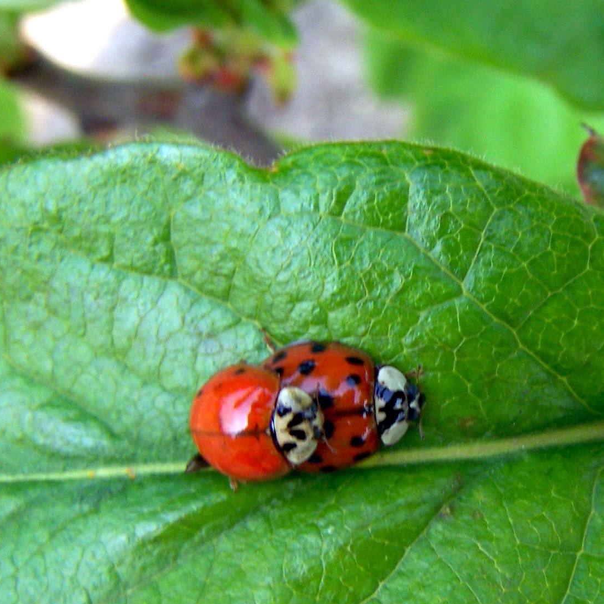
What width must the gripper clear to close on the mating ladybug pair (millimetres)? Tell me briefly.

The span of the mating ladybug pair from edge to edge is 6mm.

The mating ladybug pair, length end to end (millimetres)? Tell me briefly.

A ruler laid along the mating ladybug pair would read about 11mm.

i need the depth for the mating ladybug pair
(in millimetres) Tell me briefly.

In this image, the depth of the mating ladybug pair is roughly 60mm.

